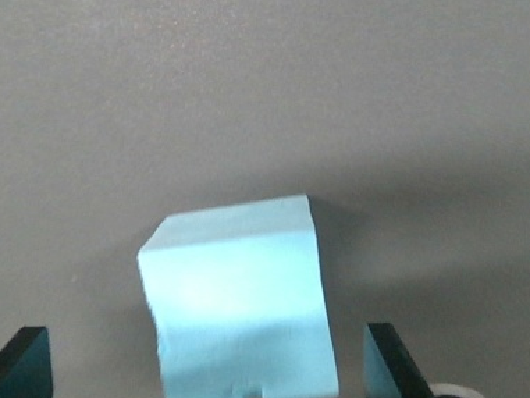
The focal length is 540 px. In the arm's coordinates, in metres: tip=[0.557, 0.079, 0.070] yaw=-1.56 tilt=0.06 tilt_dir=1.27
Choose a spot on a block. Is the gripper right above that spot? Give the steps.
Block: at (239, 312)
Going straight down, the gripper lands at: (212, 349)
Error right in the image: about 0.009 m
Error up in the image: about 0.012 m
Image right, in the arm's axes = (cos(yaw), sin(yaw)) = (cos(-1.56), sin(-1.56)) = (0.011, -1.000)
Image up, in the arm's axes = (-sin(yaw), cos(yaw)) = (1.000, 0.011)
Move = error right * image right + error up * image up = 0.009 * (0.011, -1.000) + 0.012 * (1.000, 0.011) = (0.012, -0.009) m
New position = tip + move = (0.557, 0.079) + (0.012, -0.009) = (0.569, 0.070) m
Distance to move = sqrt(0.012^2 + (-0.009)^2) = 0.015 m
Lined up (within 0.02 m)? 0.015 < 0.02, so yes
